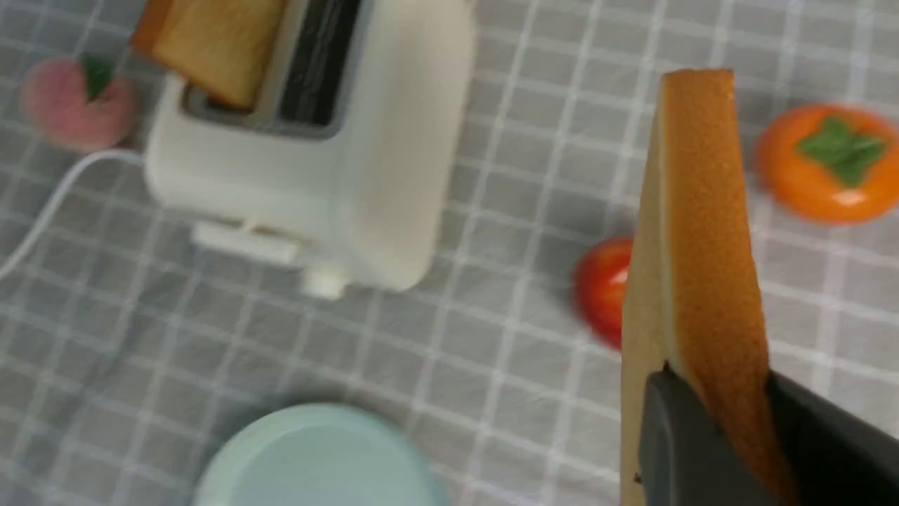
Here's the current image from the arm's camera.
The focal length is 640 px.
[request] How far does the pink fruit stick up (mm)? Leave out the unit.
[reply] 82
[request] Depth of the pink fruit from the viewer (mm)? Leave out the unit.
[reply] 486
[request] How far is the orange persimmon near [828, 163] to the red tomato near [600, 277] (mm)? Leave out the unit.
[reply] 161
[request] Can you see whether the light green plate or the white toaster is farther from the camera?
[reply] light green plate
